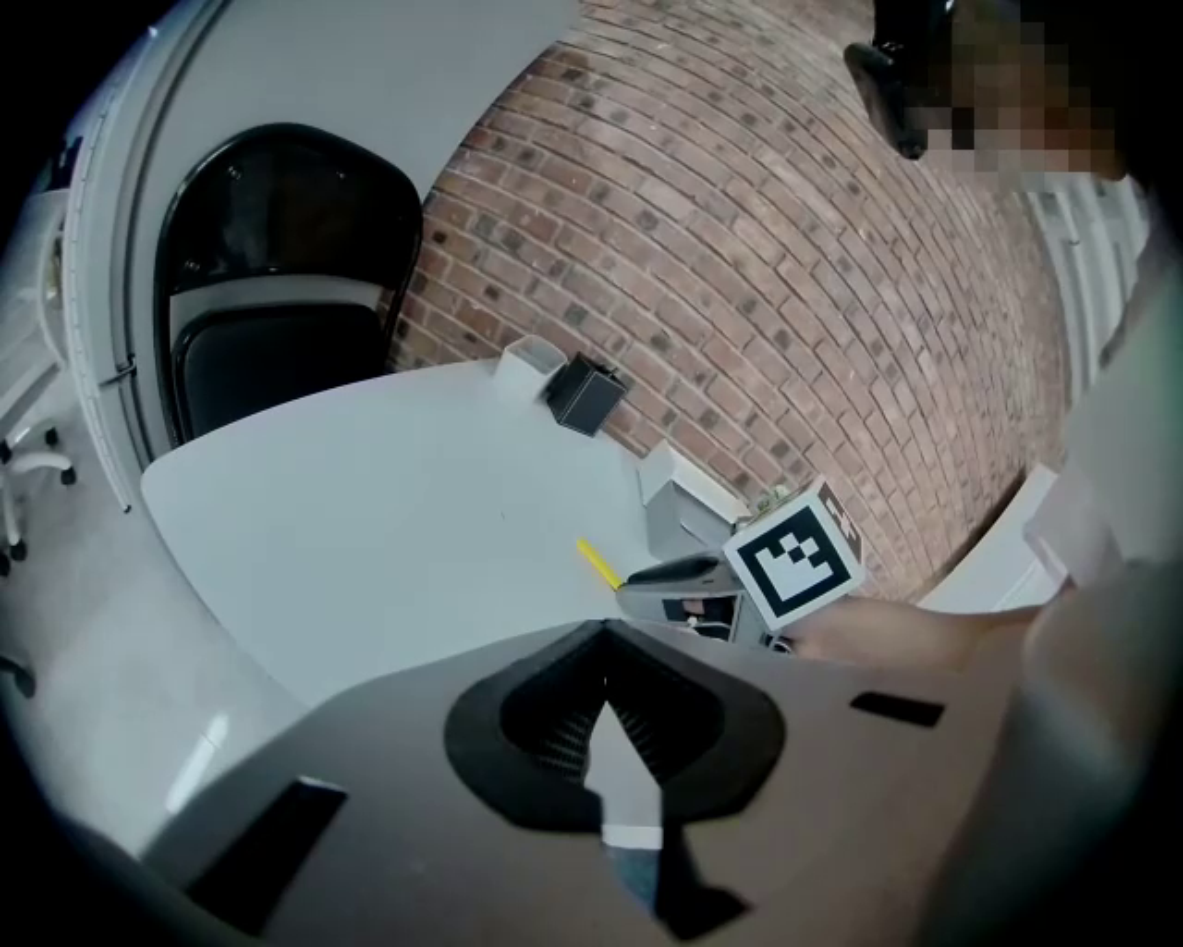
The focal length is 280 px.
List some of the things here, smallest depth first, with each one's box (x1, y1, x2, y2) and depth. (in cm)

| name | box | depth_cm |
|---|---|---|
| white box | [723, 477, 865, 631] | 13.7 |
| white box | [494, 335, 566, 401] | 45.4 |
| black box | [547, 353, 627, 437] | 47.3 |
| white box | [638, 440, 749, 523] | 47.7 |

